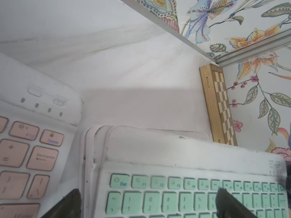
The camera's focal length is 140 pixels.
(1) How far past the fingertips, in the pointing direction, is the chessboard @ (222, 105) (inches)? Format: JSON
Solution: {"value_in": 11}
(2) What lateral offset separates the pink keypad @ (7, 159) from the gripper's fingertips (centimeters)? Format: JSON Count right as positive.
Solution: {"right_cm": -9}
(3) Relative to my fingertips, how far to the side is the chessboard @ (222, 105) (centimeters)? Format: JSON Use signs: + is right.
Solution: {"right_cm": 20}
